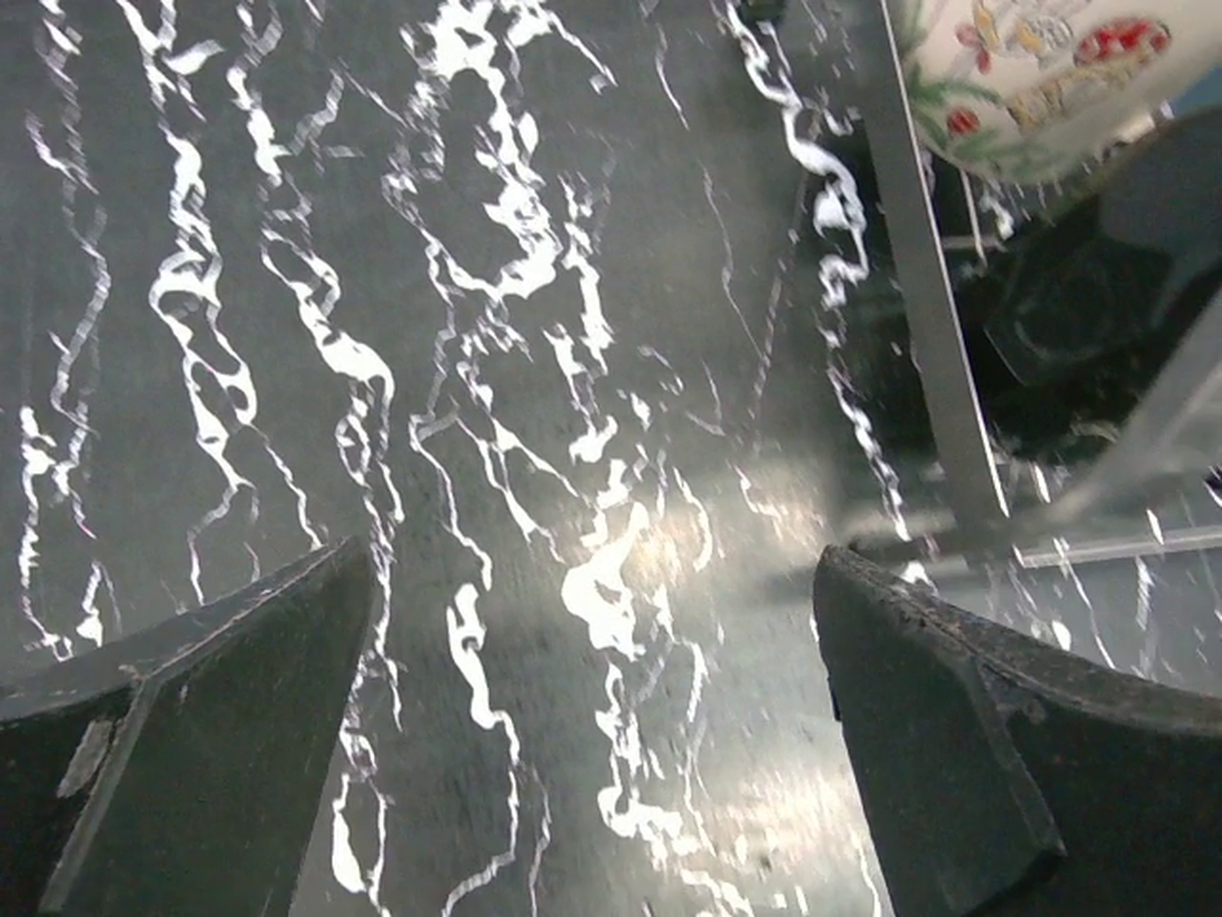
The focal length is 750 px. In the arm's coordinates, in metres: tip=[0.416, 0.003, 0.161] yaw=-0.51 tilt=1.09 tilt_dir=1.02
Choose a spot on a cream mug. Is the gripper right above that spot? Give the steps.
Cream mug: at (1024, 86)
Going straight down, the gripper lands at: (565, 594)
Gap right in the image ≈ 0.150 m
Gap up in the image ≈ 0.166 m
Image right, in the arm's axes = (cos(yaw), sin(yaw)) = (cos(-0.51), sin(-0.51)) = (0.873, -0.488)
Image up, in the arm's axes = (-sin(yaw), cos(yaw)) = (0.488, 0.873)
Move = gap right * image right + gap up * image up = 0.150 * (0.873, -0.488) + 0.166 * (0.488, 0.873) = (0.212, 0.072) m
Goal = tip + move = (0.416, 0.003) + (0.212, 0.072) = (0.628, 0.075) m
Distance to move = sqrt(0.212^2 + 0.072^2) = 0.224 m
Lined up (within 0.02 m)? 0.224 >= 0.02, so no
